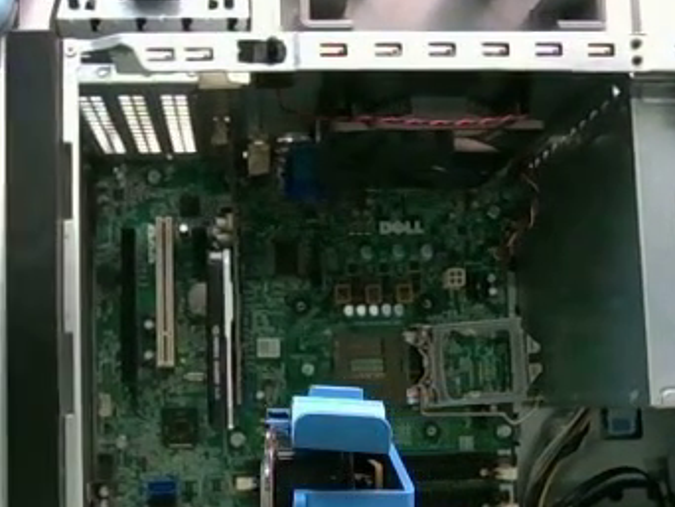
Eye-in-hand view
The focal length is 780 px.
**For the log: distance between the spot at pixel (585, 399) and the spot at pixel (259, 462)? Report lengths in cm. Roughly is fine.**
Just about 18 centimetres.

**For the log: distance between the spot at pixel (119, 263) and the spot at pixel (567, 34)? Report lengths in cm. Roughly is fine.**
Just about 26 centimetres.

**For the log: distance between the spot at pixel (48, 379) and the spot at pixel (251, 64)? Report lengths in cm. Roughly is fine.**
Just about 15 centimetres.

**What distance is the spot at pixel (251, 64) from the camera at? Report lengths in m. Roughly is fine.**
0.32 metres, roughly.

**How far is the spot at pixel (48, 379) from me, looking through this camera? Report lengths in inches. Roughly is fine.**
Its depth is about 11 inches.

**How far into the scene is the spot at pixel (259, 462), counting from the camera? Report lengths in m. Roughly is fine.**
Approximately 0.43 metres.

